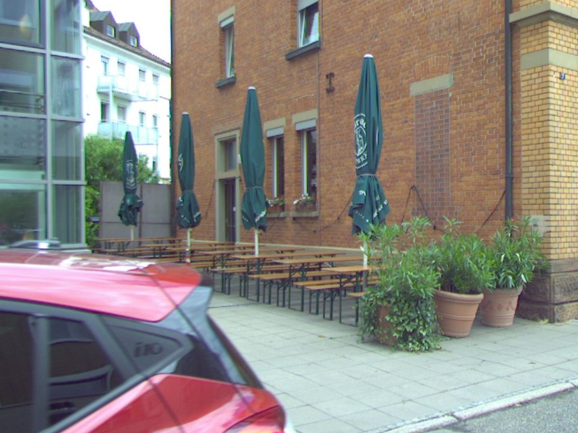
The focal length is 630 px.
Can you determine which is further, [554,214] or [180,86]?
[180,86]

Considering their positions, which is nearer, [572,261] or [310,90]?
[572,261]

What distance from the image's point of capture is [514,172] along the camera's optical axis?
9158 millimetres

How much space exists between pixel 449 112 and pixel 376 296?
4.28 metres

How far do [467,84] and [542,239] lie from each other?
2826 millimetres

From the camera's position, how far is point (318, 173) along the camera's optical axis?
45.6 feet

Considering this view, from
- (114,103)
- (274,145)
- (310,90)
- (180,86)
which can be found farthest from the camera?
(114,103)

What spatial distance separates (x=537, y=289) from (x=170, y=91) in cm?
1542

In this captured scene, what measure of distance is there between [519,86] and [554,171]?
1.39m

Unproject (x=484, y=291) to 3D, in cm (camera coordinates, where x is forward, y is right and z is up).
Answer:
(784, 251, -94)

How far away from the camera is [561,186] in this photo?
28.6 feet

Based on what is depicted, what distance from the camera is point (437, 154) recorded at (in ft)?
35.0

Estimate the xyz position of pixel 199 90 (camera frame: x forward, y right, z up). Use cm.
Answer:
(1960, -260, 364)

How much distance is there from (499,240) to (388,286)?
2.09 m

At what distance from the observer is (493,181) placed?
9.58 meters

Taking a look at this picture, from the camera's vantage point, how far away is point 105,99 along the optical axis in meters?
46.5

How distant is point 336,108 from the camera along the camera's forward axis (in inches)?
528

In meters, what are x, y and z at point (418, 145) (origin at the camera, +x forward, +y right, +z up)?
(11.08, 2.31, 1.23)

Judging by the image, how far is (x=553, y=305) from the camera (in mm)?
8532

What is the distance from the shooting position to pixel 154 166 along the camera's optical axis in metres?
27.9

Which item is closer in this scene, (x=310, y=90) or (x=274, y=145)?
(x=310, y=90)

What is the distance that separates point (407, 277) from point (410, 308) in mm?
353

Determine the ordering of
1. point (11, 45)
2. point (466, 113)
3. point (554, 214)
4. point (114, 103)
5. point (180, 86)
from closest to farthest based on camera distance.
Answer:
point (554, 214)
point (11, 45)
point (466, 113)
point (180, 86)
point (114, 103)
